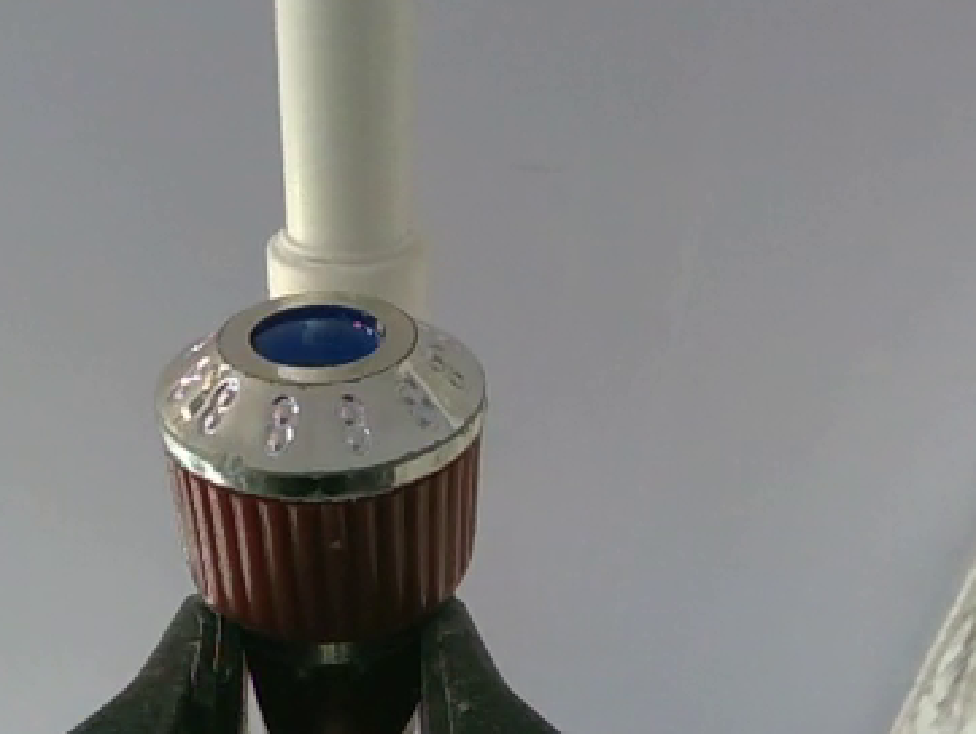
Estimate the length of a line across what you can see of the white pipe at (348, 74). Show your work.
Actual size ≈ 2.4 cm
Endpoints: (278, 77), (410, 73)
Apparent size = √((410 − 278)² + (77 − 73)²) = 132 px
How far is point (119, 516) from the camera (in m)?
0.74
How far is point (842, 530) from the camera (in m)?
0.72
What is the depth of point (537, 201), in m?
0.56
